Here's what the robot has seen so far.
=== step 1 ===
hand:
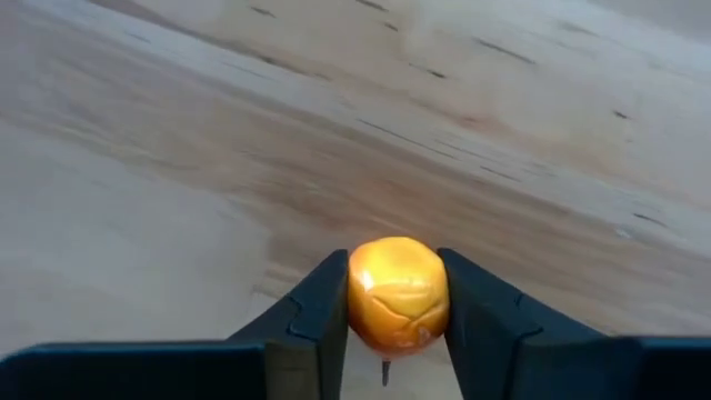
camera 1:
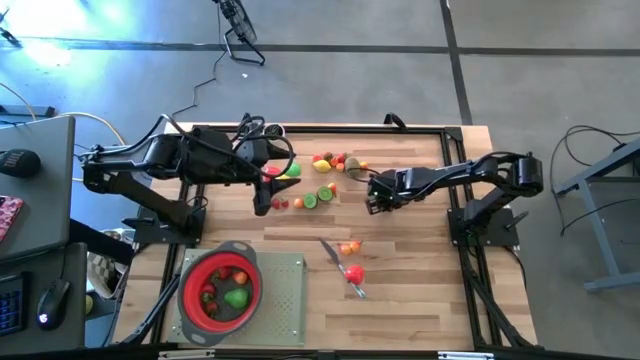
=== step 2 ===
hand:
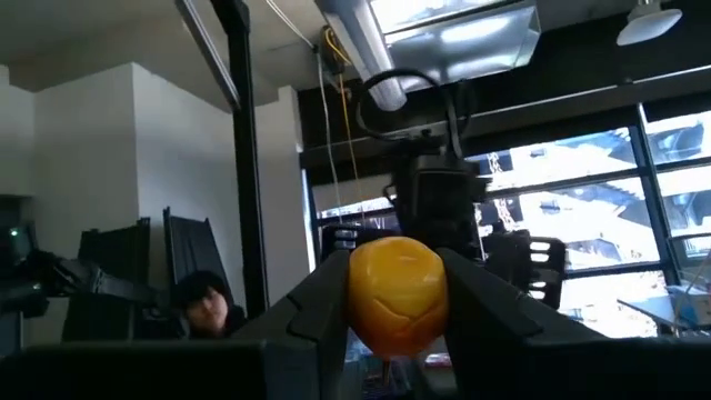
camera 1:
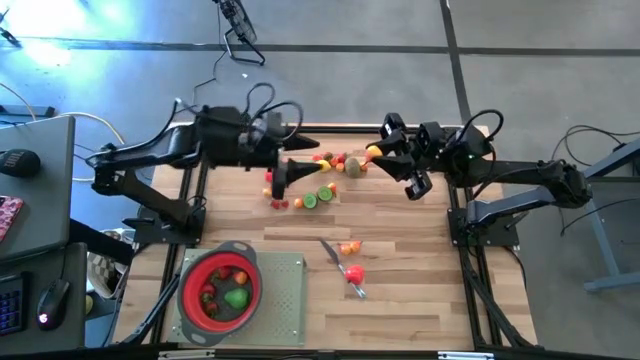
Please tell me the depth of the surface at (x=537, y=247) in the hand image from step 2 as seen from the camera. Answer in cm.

26.4 centimetres

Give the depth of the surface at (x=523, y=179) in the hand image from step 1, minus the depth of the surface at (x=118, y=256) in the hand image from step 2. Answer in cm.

-248.9 centimetres

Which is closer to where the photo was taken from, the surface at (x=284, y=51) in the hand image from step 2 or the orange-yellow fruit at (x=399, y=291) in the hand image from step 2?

the orange-yellow fruit at (x=399, y=291) in the hand image from step 2

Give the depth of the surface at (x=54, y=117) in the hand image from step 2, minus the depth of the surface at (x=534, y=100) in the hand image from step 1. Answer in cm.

291.2 centimetres

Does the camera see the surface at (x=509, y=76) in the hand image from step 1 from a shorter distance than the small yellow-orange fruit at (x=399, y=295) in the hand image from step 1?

no

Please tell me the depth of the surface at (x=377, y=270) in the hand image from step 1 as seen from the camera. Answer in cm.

8.9 centimetres

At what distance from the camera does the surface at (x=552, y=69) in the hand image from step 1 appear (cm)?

10.6 centimetres

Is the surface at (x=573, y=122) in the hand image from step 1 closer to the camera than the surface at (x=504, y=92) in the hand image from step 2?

yes

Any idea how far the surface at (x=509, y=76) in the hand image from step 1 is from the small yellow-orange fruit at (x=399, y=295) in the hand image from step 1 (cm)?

7.2 centimetres

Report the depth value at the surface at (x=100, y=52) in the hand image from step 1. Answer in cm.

11.0 centimetres

